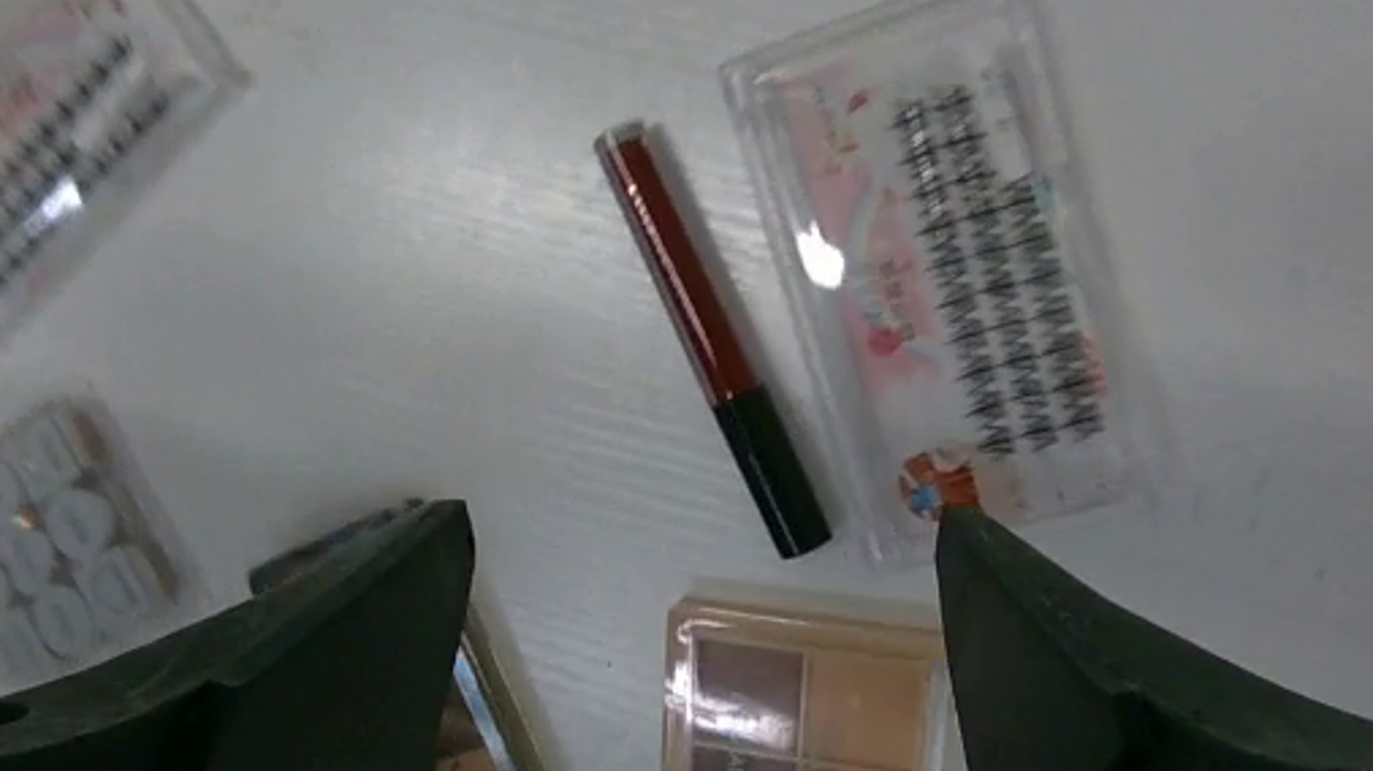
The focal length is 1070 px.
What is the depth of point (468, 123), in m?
0.255
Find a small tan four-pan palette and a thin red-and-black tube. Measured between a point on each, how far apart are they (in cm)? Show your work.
Small tan four-pan palette: at (804, 750), depth ≈ 25.2 cm
Thin red-and-black tube: at (712, 332), depth ≈ 23.9 cm
Gap in the image plane ≈ 10.0 cm
Depth gap = 25.2 − 23.9 = 1.3 cm
Distance = √(gap in the image plane² + depth gap²) = √(10.0² + 1.3²) = 10.1 cm
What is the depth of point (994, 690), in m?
0.114
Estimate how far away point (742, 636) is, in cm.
25.1
